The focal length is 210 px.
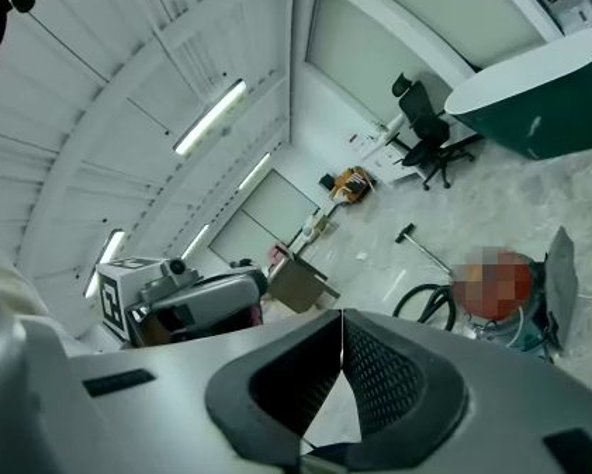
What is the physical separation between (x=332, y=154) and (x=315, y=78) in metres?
2.305

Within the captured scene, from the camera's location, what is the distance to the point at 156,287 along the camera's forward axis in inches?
8.70

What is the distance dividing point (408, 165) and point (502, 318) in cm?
198.8

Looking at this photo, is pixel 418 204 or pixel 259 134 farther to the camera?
pixel 259 134

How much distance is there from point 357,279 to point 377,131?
2.331 meters

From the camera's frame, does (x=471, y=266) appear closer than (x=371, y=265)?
Yes

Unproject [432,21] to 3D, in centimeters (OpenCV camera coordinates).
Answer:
(114.6, -194.5, 108.4)

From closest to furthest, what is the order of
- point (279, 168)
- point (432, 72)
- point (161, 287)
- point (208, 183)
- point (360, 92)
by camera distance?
point (161, 287)
point (432, 72)
point (360, 92)
point (208, 183)
point (279, 168)

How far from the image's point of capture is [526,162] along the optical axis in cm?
91.1

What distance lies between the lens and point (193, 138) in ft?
7.587

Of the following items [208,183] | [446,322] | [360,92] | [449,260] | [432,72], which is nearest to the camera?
[446,322]

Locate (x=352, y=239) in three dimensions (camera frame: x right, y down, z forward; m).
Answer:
(0.910, 0.057, 3.403)

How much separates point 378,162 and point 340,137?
151.3 cm

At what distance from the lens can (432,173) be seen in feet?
6.730

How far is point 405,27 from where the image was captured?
1218 mm

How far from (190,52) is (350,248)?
3.199 meters

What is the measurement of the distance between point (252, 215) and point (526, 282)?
579.1cm

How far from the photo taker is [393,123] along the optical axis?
2.312 meters

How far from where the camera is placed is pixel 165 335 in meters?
0.214

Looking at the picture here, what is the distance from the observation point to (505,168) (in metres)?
1.102

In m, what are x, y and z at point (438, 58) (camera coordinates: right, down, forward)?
(1.248, -1.644, 1.264)

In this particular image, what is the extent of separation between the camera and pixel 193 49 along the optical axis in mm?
1628

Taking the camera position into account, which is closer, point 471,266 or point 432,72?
point 471,266
